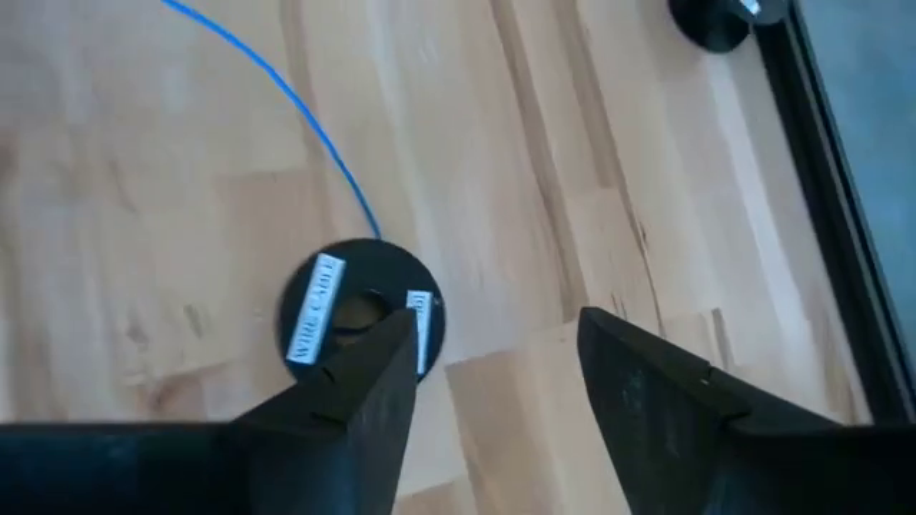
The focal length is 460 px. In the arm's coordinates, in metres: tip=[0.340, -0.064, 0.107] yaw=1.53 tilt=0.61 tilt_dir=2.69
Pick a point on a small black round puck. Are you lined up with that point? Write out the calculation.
Small black round puck: pixel (365, 309)
Spot straight below the gripper: (417, 337)
Error right in the image ≈ -0.024 m
Error up in the image ≈ 0.012 m
Image right, in the arm's axes = (cos(yaw), sin(yaw)) = (cos(1.53), sin(1.53)) = (0.041, 0.999)
Image up, in the arm's axes = (-sin(yaw), cos(yaw)) = (-0.999, 0.041)
Move = error right × image right + error up × image up = -0.024 × (0.041, 0.999) + 0.012 × (-0.999, 0.041) = (-0.013, -0.023) m
New position = tip + move = (0.340, -0.064) + (-0.013, -0.023) = (0.327, -0.087) m
Length of the move = √((-0.013)² + (-0.023)²) = 0.026 m
Lined up (within 0.02 m)? 0.026 ≥ 0.02, so no
